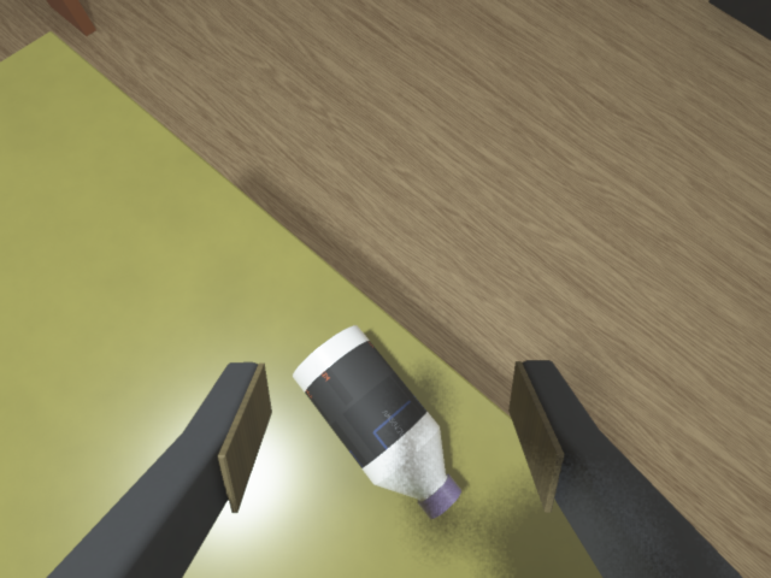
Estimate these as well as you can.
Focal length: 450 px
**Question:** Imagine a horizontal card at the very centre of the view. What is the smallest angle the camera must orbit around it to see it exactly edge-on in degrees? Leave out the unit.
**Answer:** 71

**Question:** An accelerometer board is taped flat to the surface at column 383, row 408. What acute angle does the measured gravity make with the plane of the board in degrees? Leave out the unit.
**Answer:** 82

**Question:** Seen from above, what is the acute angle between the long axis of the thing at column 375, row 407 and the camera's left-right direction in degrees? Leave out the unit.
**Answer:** 51

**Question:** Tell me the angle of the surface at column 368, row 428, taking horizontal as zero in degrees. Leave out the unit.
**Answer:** 23

